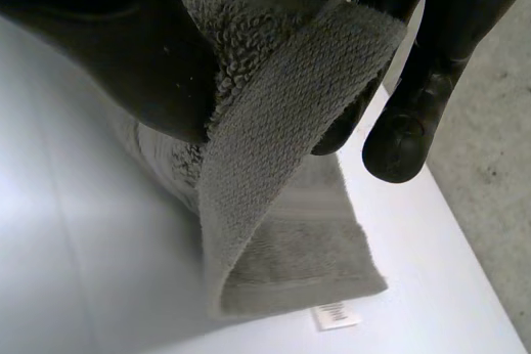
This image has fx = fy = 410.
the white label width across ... 2.1 cm
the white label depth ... 33.2 cm
